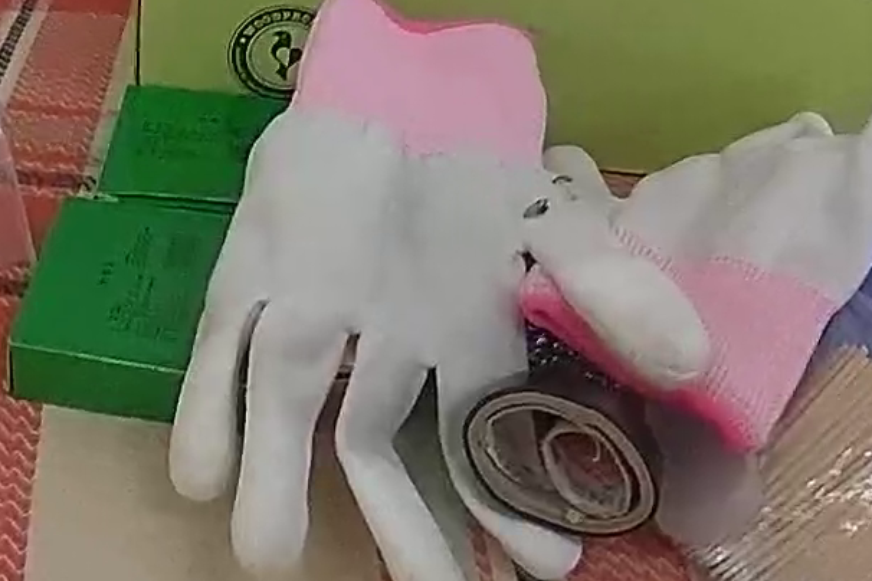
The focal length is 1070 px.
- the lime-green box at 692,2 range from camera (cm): 31.5
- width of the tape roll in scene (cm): 4.3
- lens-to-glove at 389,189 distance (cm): 24.9
